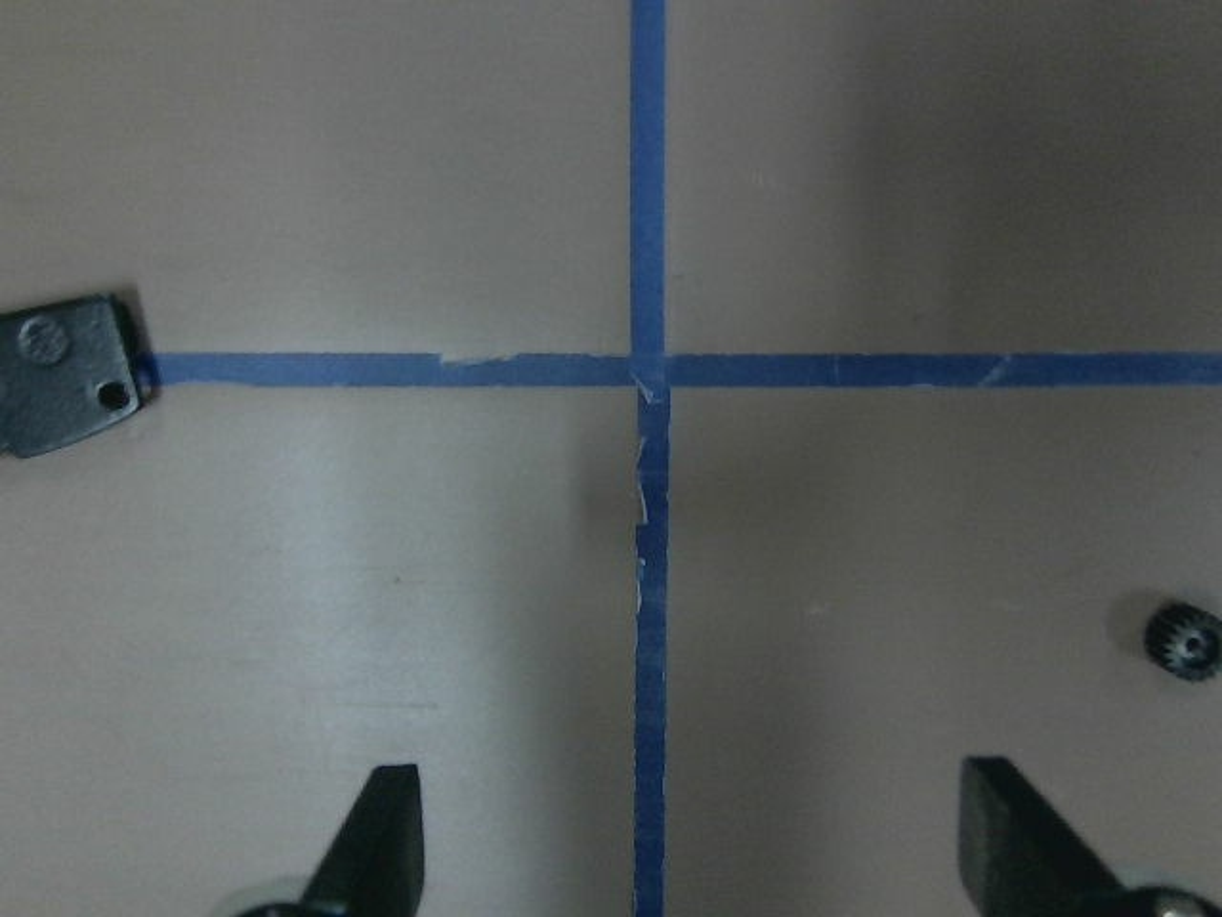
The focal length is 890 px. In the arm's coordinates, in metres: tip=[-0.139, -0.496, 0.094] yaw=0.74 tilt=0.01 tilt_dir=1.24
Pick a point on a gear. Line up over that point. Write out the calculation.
Gear: at (1180, 635)
Spot straight below the gripper: (655, 605)
Gap right in the picture: about 0.161 m
Gap up in the picture: about -0.010 m
Picture right, in the arm's axes = (cos(yaw), sin(yaw)) = (cos(0.74), sin(0.74)) = (0.738, 0.674)
Picture up, in the arm's axes = (-sin(yaw), cos(yaw)) = (-0.674, 0.738)
Move = gap right * picture right + gap up * picture up = 0.161 * (0.738, 0.674) + (-0.010) * (-0.674, 0.738) = (0.126, 0.101) m
Goal = tip + move = (-0.139, -0.496) + (0.126, 0.101) = (-0.013, -0.395) m
Length of the move = sqrt(0.126^2 + 0.101^2) = 0.161 m
Lined up before the move (within 0.02 m)? 0.161 >= 0.02, so no
